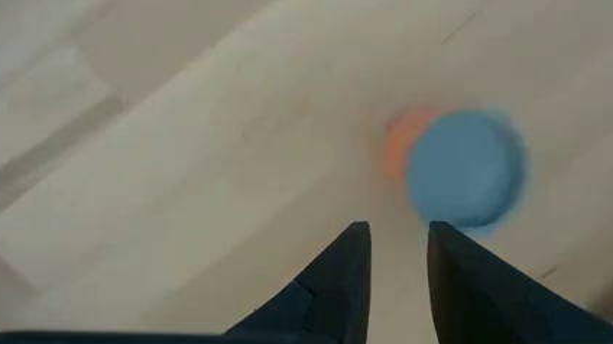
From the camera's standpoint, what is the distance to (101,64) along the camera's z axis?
25.8 cm

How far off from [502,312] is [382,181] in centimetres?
22.2

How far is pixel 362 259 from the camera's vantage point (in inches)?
3.30

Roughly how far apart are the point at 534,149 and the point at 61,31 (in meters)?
0.28

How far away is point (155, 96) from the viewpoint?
26.3cm

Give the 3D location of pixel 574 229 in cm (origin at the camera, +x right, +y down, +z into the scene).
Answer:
(18.2, 3.9, 30.0)

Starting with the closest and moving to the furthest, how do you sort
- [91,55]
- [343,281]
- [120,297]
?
1. [343,281]
2. [91,55]
3. [120,297]

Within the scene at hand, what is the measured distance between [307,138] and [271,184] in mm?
34

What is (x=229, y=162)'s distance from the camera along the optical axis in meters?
0.27

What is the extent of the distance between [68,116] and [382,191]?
18.0 centimetres

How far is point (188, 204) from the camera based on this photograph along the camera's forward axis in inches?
10.87

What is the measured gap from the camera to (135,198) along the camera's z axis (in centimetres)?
27.3

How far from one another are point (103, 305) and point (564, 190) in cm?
29.5

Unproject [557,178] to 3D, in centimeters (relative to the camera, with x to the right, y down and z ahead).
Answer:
(16.5, 0.4, 29.2)

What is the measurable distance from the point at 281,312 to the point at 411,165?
170mm

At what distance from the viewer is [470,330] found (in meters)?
0.07

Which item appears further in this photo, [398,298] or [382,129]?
[398,298]

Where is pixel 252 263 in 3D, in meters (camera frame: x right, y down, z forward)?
(-0.032, 0.055, 0.286)

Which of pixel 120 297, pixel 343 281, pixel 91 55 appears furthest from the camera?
pixel 120 297

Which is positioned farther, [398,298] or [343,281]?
[398,298]

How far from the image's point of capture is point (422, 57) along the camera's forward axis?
270 mm

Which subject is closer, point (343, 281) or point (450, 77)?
point (343, 281)

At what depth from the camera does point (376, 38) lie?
266 millimetres
